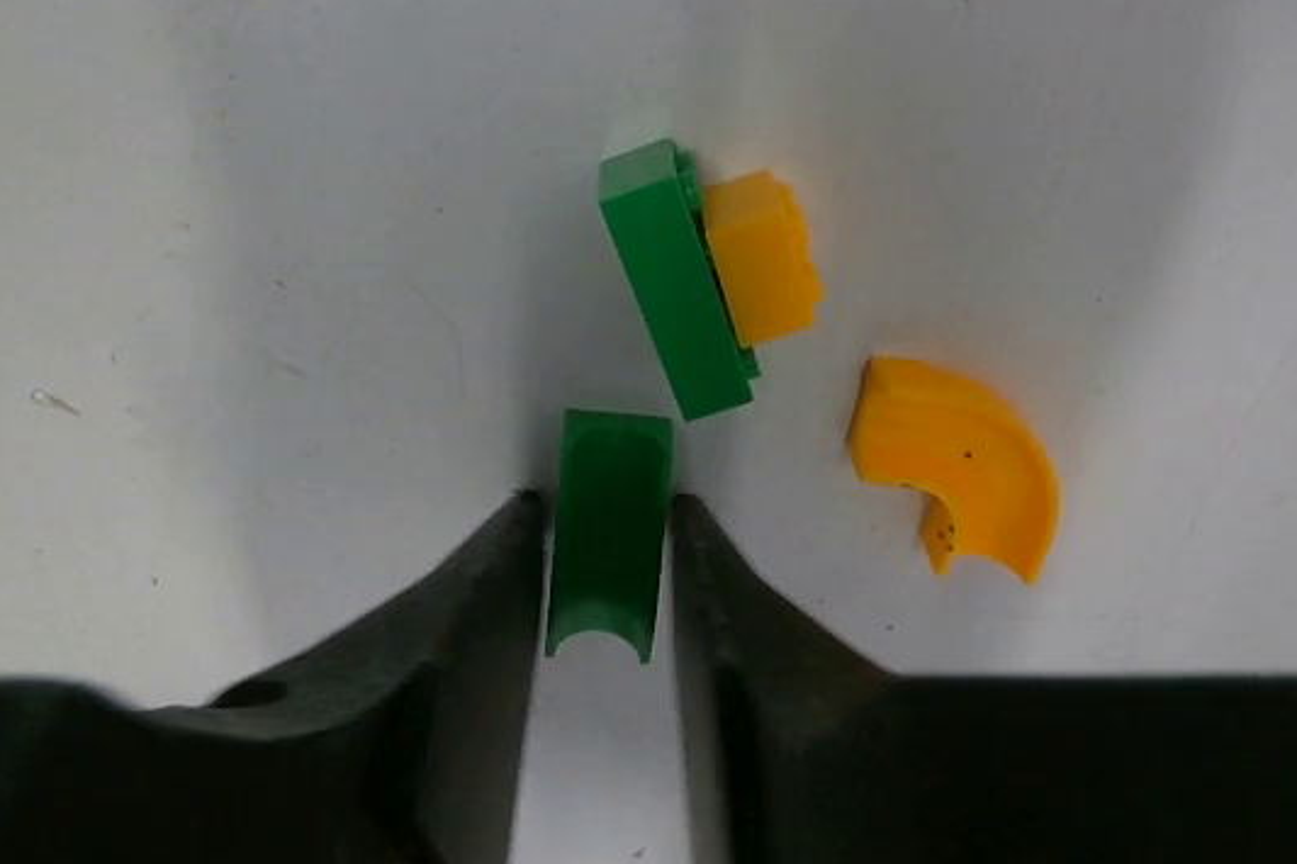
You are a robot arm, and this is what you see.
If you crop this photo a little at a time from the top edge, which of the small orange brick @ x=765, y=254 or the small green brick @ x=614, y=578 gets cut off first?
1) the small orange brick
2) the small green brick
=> 1
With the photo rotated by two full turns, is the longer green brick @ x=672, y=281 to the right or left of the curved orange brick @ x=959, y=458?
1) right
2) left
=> 2
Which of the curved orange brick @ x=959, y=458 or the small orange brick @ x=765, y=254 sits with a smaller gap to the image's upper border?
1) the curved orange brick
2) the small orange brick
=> 2
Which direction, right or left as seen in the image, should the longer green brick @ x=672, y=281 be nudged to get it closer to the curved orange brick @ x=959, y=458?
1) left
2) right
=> 2
